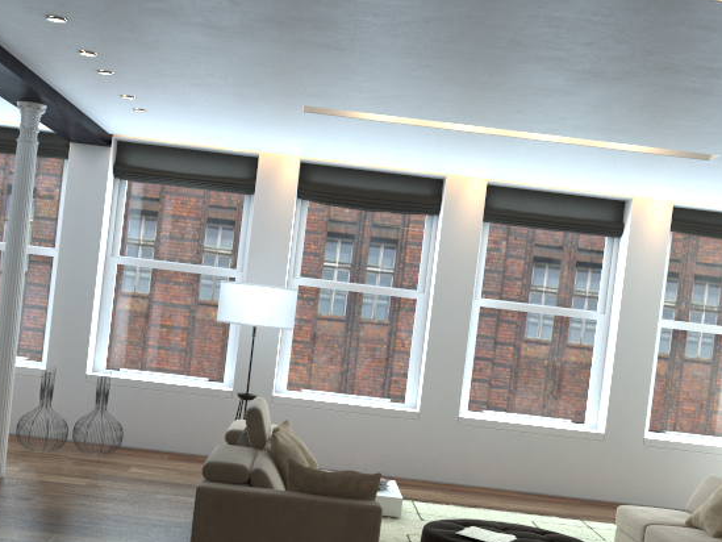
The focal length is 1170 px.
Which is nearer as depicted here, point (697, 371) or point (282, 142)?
point (282, 142)

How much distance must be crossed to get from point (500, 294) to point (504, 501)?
2214 millimetres

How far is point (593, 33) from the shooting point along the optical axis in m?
5.43

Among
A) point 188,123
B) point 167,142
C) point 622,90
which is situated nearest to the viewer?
point 622,90

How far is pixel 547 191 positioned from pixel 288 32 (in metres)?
6.11

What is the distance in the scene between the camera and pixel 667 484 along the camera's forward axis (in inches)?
452

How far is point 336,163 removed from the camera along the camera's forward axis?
1149 centimetres

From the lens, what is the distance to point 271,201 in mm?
11408

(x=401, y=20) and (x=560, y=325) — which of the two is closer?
(x=401, y=20)

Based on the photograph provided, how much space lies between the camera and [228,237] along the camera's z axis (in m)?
11.7

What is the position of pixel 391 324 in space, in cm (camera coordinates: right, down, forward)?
(30, 54, 1175)

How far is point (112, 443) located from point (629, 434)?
5079 mm

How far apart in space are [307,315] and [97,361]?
2148 mm

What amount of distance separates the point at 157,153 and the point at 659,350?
5.43 meters

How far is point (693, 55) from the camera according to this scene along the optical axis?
18.5 feet

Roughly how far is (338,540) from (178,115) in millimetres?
4471

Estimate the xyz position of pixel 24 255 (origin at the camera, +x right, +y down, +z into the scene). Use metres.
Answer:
(-2.60, -0.12, 8.98)

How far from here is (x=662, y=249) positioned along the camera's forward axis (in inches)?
454

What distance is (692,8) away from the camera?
15.9 ft

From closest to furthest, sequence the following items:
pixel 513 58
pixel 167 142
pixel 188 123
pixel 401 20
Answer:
pixel 401 20 → pixel 513 58 → pixel 188 123 → pixel 167 142

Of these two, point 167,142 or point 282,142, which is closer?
point 282,142

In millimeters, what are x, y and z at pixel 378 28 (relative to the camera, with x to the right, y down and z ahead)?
(82, -1185, 5793)

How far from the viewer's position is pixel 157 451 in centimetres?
1127
